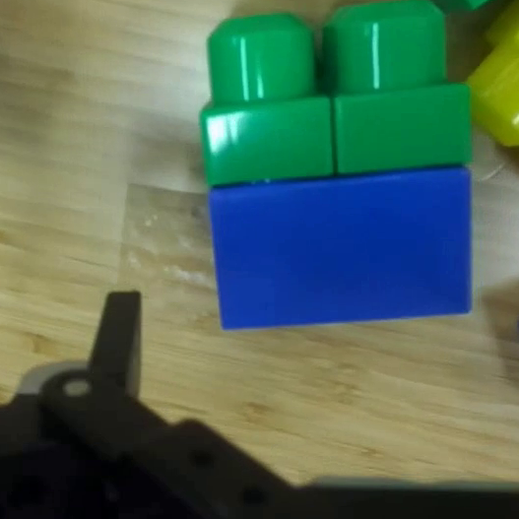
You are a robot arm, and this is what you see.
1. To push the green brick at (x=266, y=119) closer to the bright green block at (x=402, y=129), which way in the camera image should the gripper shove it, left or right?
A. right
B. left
A. right
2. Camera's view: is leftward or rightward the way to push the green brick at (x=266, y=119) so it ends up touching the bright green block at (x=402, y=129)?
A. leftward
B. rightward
B. rightward
